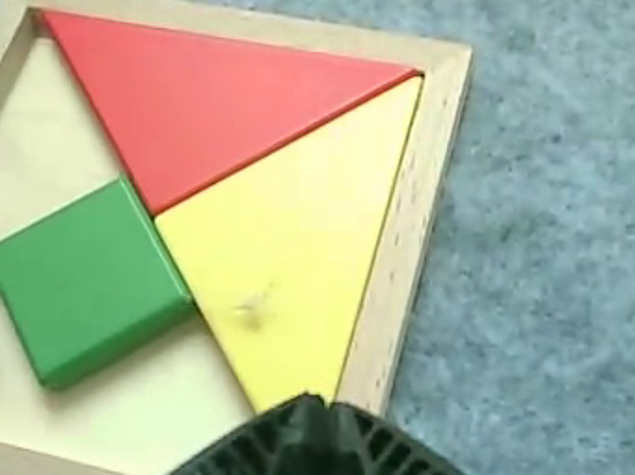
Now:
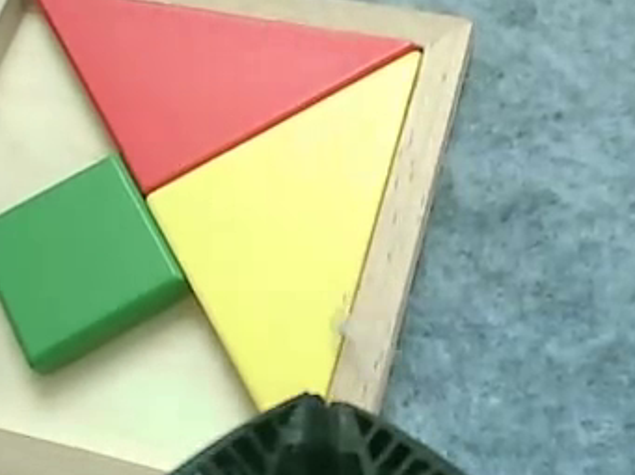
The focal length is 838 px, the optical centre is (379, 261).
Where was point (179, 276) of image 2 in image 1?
[186, 296]
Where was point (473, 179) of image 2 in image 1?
[474, 201]
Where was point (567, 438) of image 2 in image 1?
[564, 455]
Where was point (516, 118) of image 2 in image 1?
[515, 141]
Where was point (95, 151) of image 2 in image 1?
[105, 174]
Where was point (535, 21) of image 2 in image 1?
[533, 46]
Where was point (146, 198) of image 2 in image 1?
[154, 219]
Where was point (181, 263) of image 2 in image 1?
[188, 283]
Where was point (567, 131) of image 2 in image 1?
[564, 154]
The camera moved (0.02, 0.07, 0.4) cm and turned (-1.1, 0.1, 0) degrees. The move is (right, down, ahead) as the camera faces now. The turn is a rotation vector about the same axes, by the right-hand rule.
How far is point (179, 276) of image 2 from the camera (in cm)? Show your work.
Match in image 1: (186, 296)
Lens distortion: small
Without the rotation = (186, 296) rotated by (1.1, -0.1, 0) degrees = (185, 280)
Disparity in x = 185 − 179 = 6 px, too small to triangulate
Depth by eye ≈ 16.8 cm
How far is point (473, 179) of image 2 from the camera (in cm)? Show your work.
Match in image 1: (474, 201)
Lens distortion: small
Without the rotation = (474, 201) rotated by (1.1, -0.1, 0) degrees = (473, 185)
Disparity in y = 185 − 179 = 6 px, too small to triangulate
Depth by eye ≈ 18.0 cm
